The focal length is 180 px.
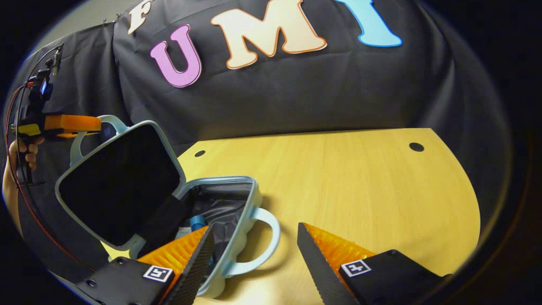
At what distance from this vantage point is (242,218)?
279 mm

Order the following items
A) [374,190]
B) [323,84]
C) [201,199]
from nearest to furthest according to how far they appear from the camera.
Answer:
[374,190] → [201,199] → [323,84]

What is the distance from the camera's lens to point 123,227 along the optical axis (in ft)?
0.698

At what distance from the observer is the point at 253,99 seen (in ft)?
2.064

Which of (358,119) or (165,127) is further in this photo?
(165,127)

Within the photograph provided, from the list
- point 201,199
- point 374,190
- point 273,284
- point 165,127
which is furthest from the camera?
point 165,127

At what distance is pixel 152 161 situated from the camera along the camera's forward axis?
0.320m

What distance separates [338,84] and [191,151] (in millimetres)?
718

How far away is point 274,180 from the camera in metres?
0.471

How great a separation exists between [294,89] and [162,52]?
0.636 metres

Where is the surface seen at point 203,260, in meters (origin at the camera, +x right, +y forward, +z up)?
(-0.047, 0.093, -0.089)

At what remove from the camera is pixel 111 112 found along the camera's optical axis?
0.607m

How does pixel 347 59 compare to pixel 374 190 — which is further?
pixel 347 59

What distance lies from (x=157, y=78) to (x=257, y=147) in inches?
24.76

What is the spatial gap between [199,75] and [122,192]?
58.0cm

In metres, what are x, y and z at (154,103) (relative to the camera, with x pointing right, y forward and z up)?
(-0.617, 0.724, 0.304)

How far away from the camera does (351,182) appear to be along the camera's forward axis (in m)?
0.391

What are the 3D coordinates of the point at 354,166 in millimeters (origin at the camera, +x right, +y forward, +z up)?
(236, 441, -44)

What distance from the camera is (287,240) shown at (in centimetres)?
29.5

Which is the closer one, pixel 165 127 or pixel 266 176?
pixel 266 176

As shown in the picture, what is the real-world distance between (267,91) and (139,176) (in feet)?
1.713

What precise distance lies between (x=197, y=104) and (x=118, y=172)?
53.7 cm

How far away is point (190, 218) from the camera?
0.355 metres
